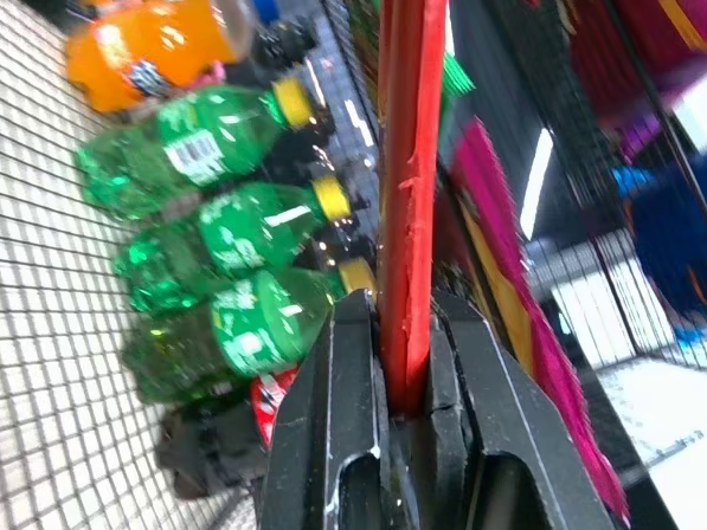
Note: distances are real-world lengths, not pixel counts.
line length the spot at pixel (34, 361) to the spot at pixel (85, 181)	13cm
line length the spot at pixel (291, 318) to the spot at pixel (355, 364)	21cm
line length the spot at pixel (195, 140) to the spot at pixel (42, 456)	19cm
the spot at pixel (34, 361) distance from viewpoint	21cm
